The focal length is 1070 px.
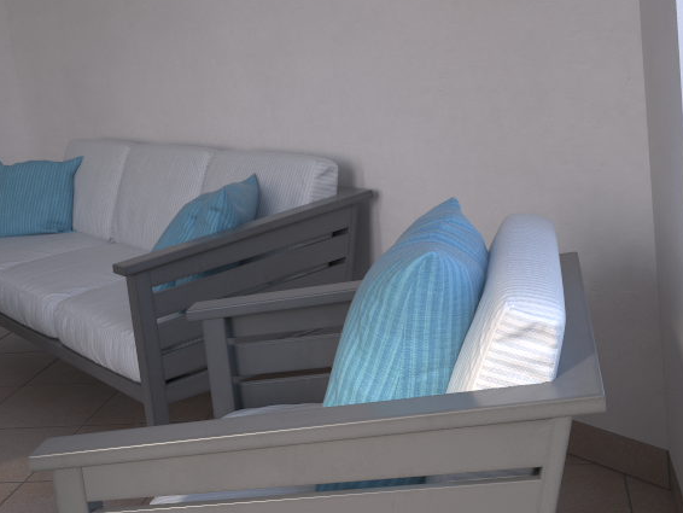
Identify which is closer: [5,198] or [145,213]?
[145,213]

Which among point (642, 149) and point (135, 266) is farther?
point (135, 266)

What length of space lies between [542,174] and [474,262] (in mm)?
1005

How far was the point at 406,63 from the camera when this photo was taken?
2.97m

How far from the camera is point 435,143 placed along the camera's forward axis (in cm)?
294

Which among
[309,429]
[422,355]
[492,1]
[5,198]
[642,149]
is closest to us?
[309,429]

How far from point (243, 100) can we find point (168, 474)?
2.39m

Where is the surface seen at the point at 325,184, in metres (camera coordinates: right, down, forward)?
(-0.05, -0.21, 3.14)

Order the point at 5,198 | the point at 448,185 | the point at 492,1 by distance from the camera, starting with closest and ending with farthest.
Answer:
the point at 492,1, the point at 448,185, the point at 5,198

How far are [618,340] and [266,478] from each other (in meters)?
1.30

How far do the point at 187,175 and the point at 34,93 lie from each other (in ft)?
6.98

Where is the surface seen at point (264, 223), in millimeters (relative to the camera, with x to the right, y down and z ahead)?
(-212, -91, 2960)

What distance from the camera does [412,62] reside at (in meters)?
2.94

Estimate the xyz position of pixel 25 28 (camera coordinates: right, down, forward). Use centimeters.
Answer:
(-161, -116, 539)

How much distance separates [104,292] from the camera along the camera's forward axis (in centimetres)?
330

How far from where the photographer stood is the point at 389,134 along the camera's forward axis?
310cm

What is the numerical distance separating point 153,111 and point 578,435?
93.3 inches

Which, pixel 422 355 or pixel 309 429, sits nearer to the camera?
pixel 309 429

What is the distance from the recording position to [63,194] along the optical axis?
445 centimetres

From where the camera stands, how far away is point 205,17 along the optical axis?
151 inches

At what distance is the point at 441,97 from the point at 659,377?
93 cm

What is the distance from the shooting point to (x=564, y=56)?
2.48m

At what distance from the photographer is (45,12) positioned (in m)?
5.13
